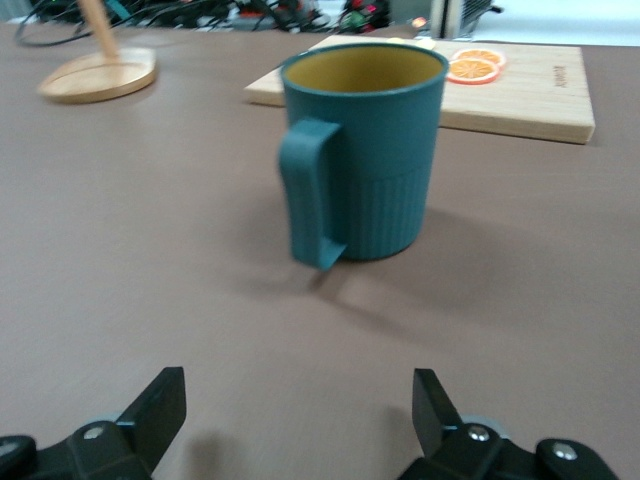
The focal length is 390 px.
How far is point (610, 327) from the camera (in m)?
0.18
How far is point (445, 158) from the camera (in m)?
0.31
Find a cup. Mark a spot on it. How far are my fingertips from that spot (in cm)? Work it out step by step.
Where the fingertips would meet: at (298, 390), depth ≈ 16.4 cm
Cup: at (365, 150), depth ≈ 17.5 cm
Forward = object depth - fingertip depth = 17.5 - 16.4 = 1.1 cm
Right of the fingertips ≈ 2.9 cm
Down from the fingertips ≈ -10.5 cm
Straight-line distance = sqrt(forward^2 + right^2 + down^2) = sqrt(1.1^2 + 2.9^2 + (-10.5)^2) = 10.9 cm
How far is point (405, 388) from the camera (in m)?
0.16
